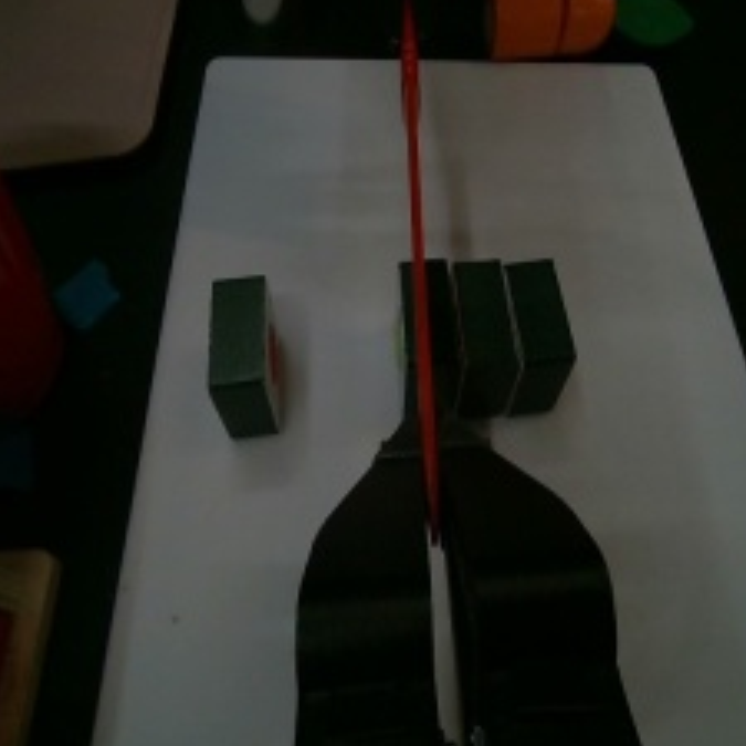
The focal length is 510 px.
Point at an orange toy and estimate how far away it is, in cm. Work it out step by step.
Position in the image: (548, 4)
Endpoints: (489, 14), (615, 14)
Size in the image = 615 − 489 = 126 px
Actual size ≈ 7.8 cm
Distance from the camera = focal length × actual size ÷ size in the image = 510 × 7.8 ÷ 126 = 31.6 cm
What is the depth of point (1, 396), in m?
0.202
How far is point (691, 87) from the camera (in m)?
0.313
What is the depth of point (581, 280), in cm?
25.6
